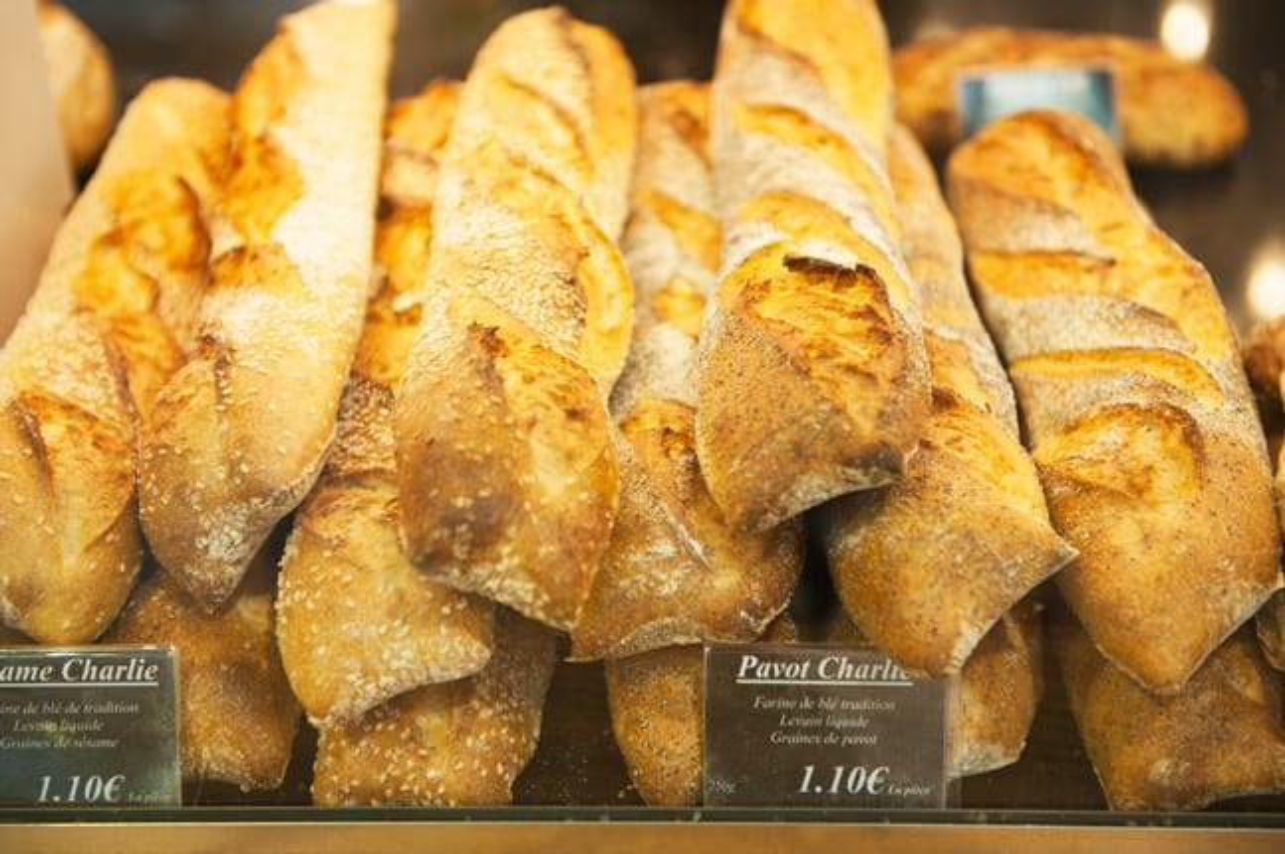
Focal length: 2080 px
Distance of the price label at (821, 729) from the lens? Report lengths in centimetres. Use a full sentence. Seen from the camera, the price label at (821, 729) lies at a depth of 75.9 centimeters.
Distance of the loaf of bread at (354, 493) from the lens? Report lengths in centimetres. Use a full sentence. Seen from the camera, the loaf of bread at (354, 493) lies at a depth of 79.8 centimeters.
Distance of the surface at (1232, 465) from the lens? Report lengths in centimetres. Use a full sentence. Seen from the camera, the surface at (1232, 465) lies at a depth of 79.9 centimeters.
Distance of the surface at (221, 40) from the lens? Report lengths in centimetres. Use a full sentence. Seen from the camera, the surface at (221, 40) lies at a depth of 100.1 centimeters.
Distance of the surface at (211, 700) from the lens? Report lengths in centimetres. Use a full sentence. Seen from the camera, the surface at (211, 700) lies at a depth of 78.9 centimeters.
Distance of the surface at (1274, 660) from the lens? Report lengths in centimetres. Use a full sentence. Seen from the camera, the surface at (1274, 660) lies at a depth of 79.0 centimeters.
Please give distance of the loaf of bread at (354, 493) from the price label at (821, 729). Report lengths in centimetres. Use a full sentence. distance from the loaf of bread at (354, 493) to the price label at (821, 729) is roughly 19.9 centimeters
